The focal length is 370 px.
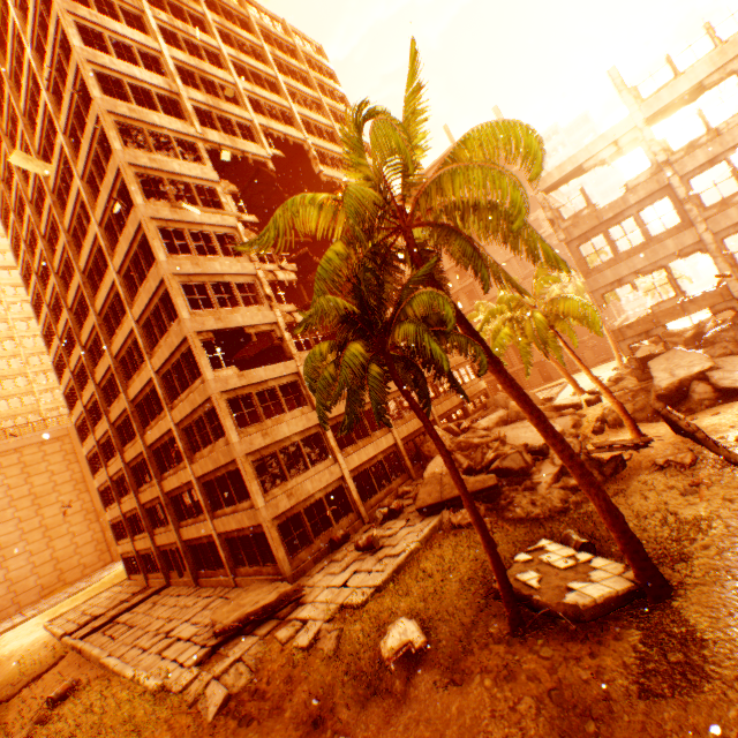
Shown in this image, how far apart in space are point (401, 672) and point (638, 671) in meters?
5.23

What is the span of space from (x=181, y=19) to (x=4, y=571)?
5548cm

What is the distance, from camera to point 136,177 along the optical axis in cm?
1786

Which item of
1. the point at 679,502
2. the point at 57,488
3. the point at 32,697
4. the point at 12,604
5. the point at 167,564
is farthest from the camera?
the point at 57,488

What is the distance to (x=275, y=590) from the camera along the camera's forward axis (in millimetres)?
14164

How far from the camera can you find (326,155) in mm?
31250

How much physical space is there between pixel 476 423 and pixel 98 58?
1132 inches

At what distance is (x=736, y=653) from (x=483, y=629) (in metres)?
4.69

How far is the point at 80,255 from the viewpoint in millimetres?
23906

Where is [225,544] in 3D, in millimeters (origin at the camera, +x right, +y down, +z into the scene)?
(-7325, 8973, 18828)

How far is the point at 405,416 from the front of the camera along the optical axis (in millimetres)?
25172

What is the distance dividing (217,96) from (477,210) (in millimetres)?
27096

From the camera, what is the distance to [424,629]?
9547 millimetres

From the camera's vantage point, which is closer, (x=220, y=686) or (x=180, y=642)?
(x=220, y=686)

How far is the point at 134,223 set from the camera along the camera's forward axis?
17828 mm

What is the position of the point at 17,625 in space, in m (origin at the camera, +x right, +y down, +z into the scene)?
(-31.07, 22.71, 32.66)

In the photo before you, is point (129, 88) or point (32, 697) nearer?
point (32, 697)

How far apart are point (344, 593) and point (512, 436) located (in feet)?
43.6

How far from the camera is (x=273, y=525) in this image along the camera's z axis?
1591 centimetres

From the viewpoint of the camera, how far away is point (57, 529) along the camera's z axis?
44094mm

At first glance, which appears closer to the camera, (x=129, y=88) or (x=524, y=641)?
(x=524, y=641)

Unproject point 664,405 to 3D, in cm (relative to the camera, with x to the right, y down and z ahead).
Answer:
(1301, 160, 1623)

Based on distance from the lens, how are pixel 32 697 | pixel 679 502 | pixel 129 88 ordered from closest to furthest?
pixel 679 502, pixel 32 697, pixel 129 88
